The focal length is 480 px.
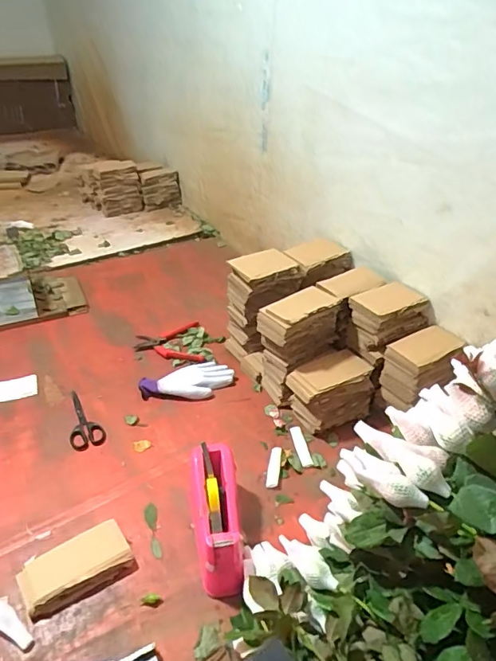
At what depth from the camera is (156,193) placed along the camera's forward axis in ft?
5.668

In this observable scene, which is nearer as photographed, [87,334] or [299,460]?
[299,460]

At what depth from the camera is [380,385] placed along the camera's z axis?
989mm

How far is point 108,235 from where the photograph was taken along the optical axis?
1.617m

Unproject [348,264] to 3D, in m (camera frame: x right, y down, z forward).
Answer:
(0.236, -0.157, 1.142)

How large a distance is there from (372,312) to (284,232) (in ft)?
1.348

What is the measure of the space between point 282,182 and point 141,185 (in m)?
0.575

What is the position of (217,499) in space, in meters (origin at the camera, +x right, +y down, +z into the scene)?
(-0.048, 0.264, 0.756)

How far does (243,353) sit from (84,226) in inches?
31.60

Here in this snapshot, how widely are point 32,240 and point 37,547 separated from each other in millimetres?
1075

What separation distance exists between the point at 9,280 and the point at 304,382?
2.900 feet

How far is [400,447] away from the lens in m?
0.574

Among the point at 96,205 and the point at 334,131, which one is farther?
the point at 96,205

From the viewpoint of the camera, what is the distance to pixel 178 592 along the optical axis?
27.88 inches

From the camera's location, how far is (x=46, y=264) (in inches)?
57.73

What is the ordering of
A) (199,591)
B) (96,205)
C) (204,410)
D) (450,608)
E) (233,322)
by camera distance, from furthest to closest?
(96,205), (233,322), (204,410), (199,591), (450,608)

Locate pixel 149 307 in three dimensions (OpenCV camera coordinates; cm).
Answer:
(-27.2, -6.5, 133.7)

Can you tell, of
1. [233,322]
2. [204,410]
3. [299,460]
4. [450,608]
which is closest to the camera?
[450,608]

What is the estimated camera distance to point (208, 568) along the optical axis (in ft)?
2.265

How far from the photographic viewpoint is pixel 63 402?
1032mm

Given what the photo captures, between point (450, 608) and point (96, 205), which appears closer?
point (450, 608)

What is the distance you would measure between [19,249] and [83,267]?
0.208 meters

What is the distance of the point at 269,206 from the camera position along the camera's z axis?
1.433m
